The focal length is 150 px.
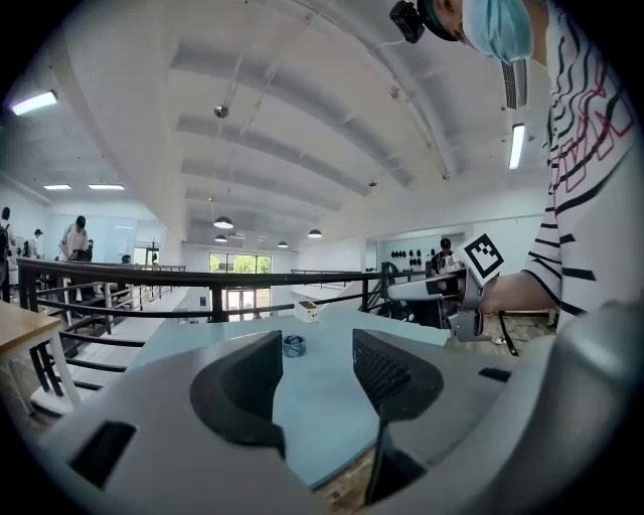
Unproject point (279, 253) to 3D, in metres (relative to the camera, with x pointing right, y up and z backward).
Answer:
(-1.876, 0.140, -6.481)

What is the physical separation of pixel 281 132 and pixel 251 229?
4.344 metres

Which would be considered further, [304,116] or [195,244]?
[195,244]

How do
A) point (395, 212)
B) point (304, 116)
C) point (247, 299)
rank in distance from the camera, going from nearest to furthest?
point (304, 116)
point (395, 212)
point (247, 299)

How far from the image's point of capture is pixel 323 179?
4473 mm

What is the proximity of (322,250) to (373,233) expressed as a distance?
2.236 meters

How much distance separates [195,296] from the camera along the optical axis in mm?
5508

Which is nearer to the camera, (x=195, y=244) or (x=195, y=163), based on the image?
(x=195, y=163)

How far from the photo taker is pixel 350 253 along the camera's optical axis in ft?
19.295

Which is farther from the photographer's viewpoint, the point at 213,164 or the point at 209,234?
the point at 209,234

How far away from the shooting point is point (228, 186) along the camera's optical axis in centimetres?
416.5

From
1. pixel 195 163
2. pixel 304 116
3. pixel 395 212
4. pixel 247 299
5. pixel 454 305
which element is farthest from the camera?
pixel 247 299

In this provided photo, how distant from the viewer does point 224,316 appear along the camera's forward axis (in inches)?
31.07

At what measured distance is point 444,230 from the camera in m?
4.473

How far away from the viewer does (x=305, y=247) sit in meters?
6.772

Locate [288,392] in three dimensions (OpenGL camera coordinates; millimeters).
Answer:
(-84, -336, -297)

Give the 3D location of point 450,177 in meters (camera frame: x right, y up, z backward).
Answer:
(3.747, 2.338, -3.359)

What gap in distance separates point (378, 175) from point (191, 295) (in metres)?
8.401

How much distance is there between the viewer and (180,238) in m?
4.968

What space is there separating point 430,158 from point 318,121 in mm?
2906

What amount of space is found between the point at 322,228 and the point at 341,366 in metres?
6.421

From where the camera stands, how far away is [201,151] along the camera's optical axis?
2729 millimetres

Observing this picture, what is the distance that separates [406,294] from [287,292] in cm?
675.9
